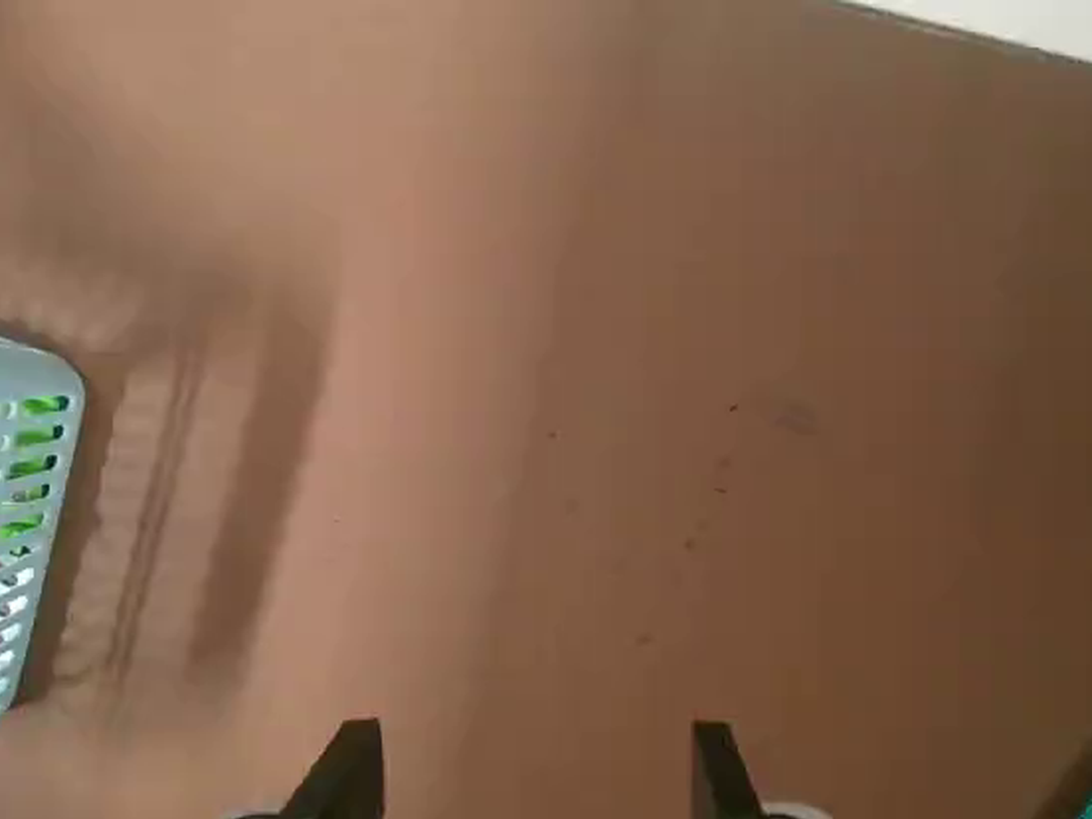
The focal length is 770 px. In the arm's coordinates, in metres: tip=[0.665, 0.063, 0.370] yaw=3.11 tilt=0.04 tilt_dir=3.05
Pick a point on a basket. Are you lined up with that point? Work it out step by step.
Basket: at (14, 396)
Spot straight below the gripper: (548, 496)
Offset right in the image ≈ -0.285 m
Offset up in the image ≈ 0.070 m
Image right, in the arm's axes = (cos(yaw), sin(yaw)) = (cos(3.11), sin(3.11)) = (-1.000, 0.032)
Image up, in the arm's axes = (-sin(yaw), cos(yaw)) = (-0.032, -1.000)
Move = offset right × image right + offset up × image up = -0.285 × (-1.000, 0.032) + 0.070 × (-0.032, -1.000) = (0.283, -0.079) m
Goal = tip + move = (0.665, 0.063) + (0.283, -0.079) = (0.948, -0.016) m
Length of the move = √(0.283² + (-0.079)²) = 0.294 m
Lined up (within 0.02 m)? 0.294 ≥ 0.02, so no
